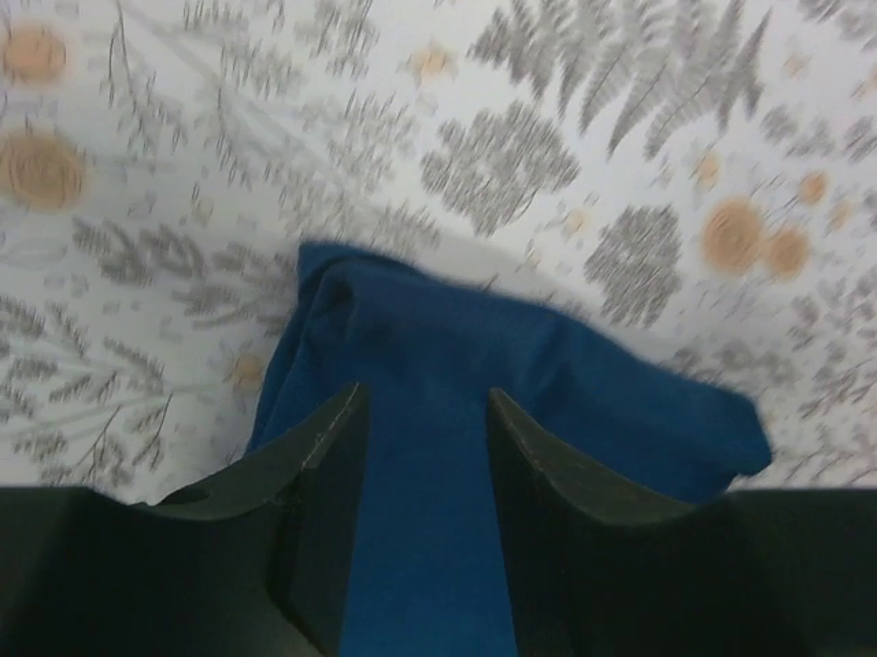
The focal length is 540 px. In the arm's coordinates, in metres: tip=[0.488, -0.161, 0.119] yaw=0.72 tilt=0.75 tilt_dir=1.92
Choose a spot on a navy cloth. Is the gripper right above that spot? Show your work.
Navy cloth: at (430, 342)
Where the gripper would land: (379, 356)
Error right in the picture: about 0.019 m
Error up in the picture: about 0.005 m
Picture right, in the arm's axes = (cos(yaw), sin(yaw)) = (cos(0.72), sin(0.72)) = (0.752, 0.659)
Picture up, in the arm's axes = (-sin(yaw), cos(yaw)) = (-0.659, 0.752)
Move = error right * picture right + error up * picture up = 0.019 * (0.752, 0.659) + 0.005 * (-0.659, 0.752) = (0.011, 0.016) m
Goal = tip + move = (0.488, -0.161) + (0.011, 0.016) = (0.499, -0.145) m
Distance to move = sqrt(0.011^2 + 0.016^2) = 0.019 m
Lined up (within 0.02 m)? 0.019 < 0.02, so yes
